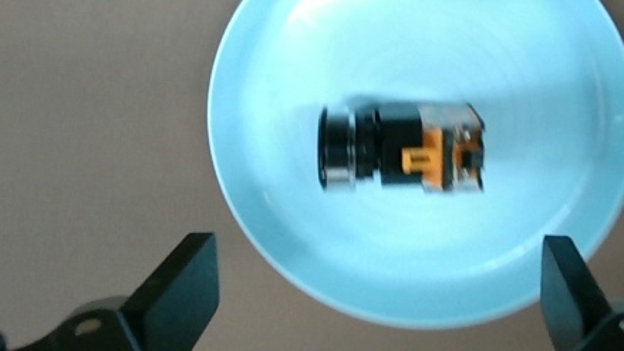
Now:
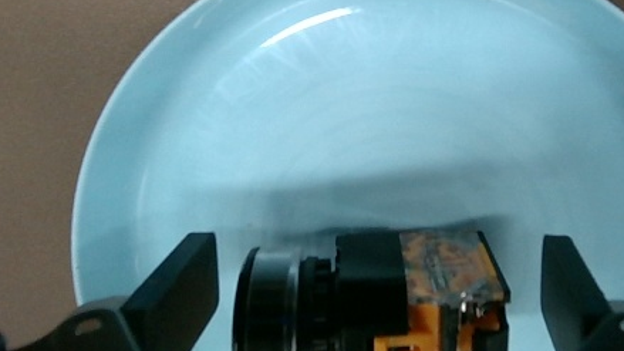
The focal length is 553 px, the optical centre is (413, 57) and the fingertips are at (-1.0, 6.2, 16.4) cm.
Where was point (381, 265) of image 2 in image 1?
[406, 113]
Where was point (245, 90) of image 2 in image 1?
[317, 13]
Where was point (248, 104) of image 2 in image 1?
[318, 21]
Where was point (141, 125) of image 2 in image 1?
[249, 39]
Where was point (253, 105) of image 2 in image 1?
[322, 23]
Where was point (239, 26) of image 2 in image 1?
out of view
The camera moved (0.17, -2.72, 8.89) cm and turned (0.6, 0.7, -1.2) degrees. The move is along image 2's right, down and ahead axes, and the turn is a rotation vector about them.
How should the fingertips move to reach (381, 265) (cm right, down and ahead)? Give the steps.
Match in image 1: (406, 113)
Lens distortion: small
Without the rotation = (406, 113) rotated by (-0.6, -0.7, 1.2) degrees = (398, 119)
Parallax in y = 119 - 265 = -146 px
Pixels from centre = 119 - 57 = 62 px
Depth = (focal length * move down - pixels from centre * move ahead) / parallax = (553 * (-2.72) - 62 * 8.89) / (-146) = (-1504.16 - 551.18) / (-146) = -2055.34 / (-146) = 14.1 cm
Right of the camera = (x - centre x) * depth / focal length = (381 - 413) * 14.1 / 553 = -0.8 cm
Down from the camera = (y - centre y) * depth / focal length = (265 - 57) * 14.1 / 553 = 5.3 cm
From the fingertips = (right, down, depth) - fingertips = (-0.8, 5.3, 14.1) - (-1.0, 6.2, 16.4) = (0.2, -0.9, -2.3) cm
Is that point where the fingertips would close? maybe
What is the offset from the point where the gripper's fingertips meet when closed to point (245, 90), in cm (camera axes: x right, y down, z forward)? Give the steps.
Match in image 1: (317, 13)
Lens distortion: small
Without the rotation = (317, 13) rotated by (-0.6, -0.7, 1.2) degrees = (311, 17)
Parallax in y = 17 - 90 = -73 px
Pixels from centre = 17 - 57 = -40 px
Depth = (focal length * move down - pixels from centre * move ahead) / parallax = (553 * (-2.72) - (-40) * 8.89) / (-73) = (-1504.16 - (-355.6)) / (-73) = -1148.56 / (-73) = 15.7 cm
Right of the camera = (x - centre x) * depth / focal length = (245 - 413) * 15.7 / 553 = -4.8 cm
Down from the camera = (y - centre y) * depth / focal length = (90 - 57) * 15.7 / 553 = 0.9 cm
From the fingertips = (right, down, depth) - fingertips = (-4.8, 0.9, 15.7) - (-1.0, 6.2, 16.4) = (-3.8, -5.3, -0.7) cm
Is that point where the fingertips would close? no
